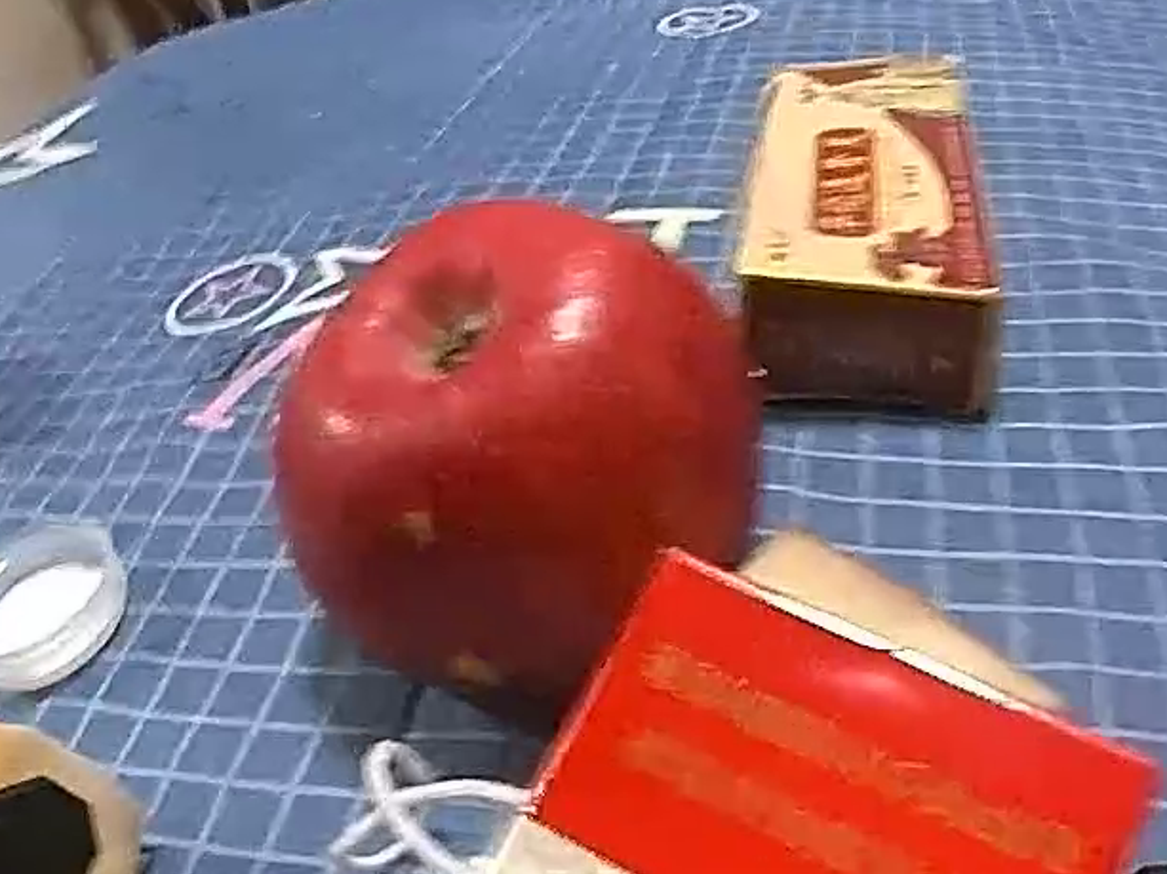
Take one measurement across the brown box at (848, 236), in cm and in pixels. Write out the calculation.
True span ~ 5.1 cm
Edges: (737, 236), (990, 236)
Span in pixels = 990 - 737 = 253 px
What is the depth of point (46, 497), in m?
0.250
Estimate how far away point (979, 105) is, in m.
0.344
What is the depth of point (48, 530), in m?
0.235
